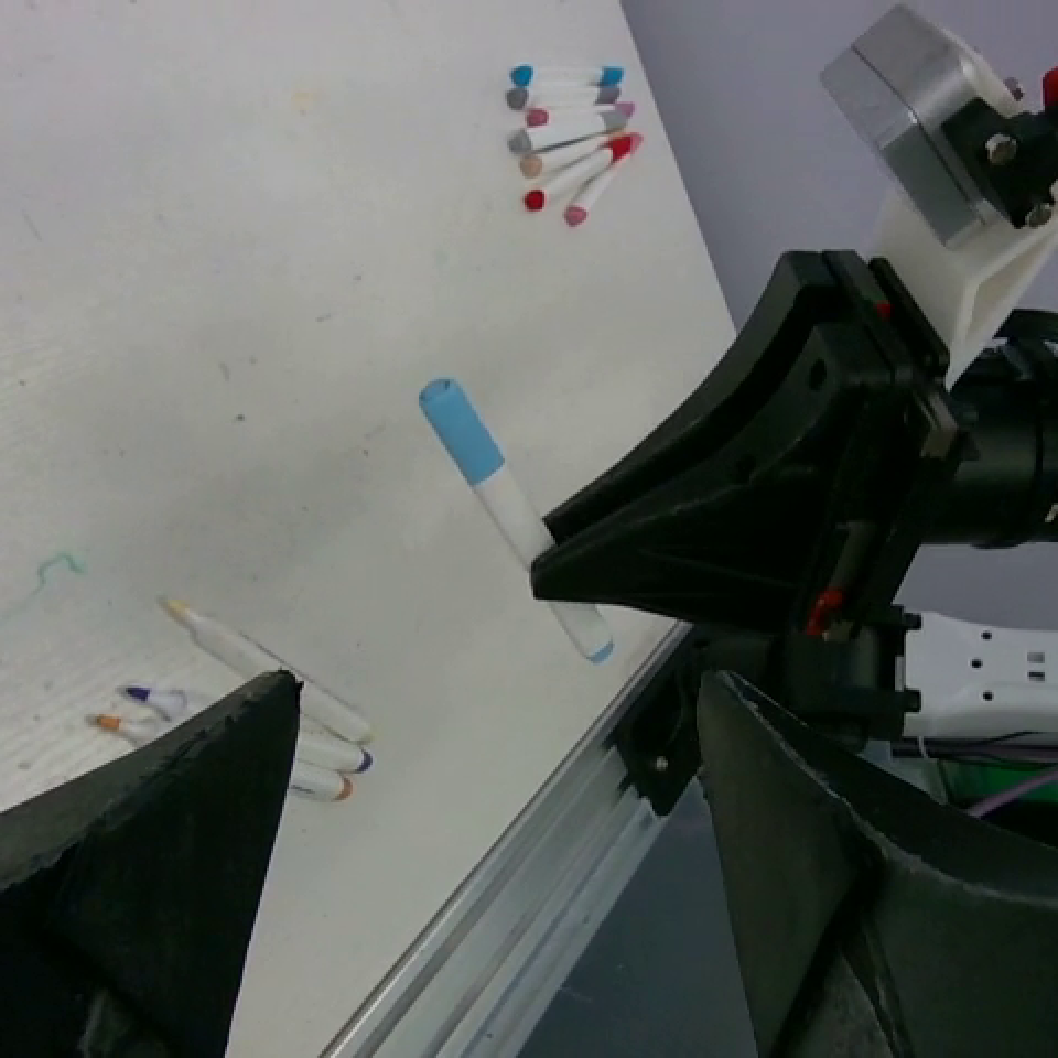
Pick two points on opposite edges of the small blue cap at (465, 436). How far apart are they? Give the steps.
Physical size ≈ 3.0 cm
Endpoints: (433, 384), (489, 474)
Size in pixels = √((489 - 433)² + (474 - 384)²) = 106 px
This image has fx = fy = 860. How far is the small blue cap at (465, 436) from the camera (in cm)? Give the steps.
Depth = focal length · physical size / size in pixels = 860 · 3.0 / 106 = 24.3 cm
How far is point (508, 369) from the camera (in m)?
0.501
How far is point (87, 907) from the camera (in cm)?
7.8
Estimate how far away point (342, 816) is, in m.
0.381
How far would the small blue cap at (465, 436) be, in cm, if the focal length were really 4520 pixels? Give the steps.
Depth = focal length · physical size / size in pixels = 4520 · 3.0 / 106 = 127.9 cm
